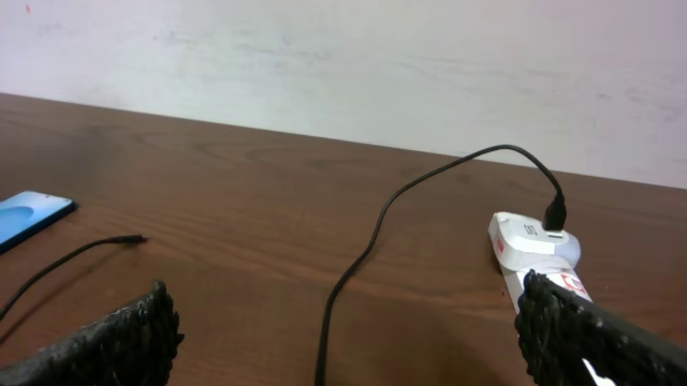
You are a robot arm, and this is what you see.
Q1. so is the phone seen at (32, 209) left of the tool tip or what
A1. yes

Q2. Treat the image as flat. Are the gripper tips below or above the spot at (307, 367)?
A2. above

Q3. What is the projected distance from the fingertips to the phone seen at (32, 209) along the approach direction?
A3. 262 mm

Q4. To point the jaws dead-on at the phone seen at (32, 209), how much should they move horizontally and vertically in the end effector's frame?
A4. 340 mm to the left, 104 mm down

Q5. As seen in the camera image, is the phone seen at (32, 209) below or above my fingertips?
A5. above

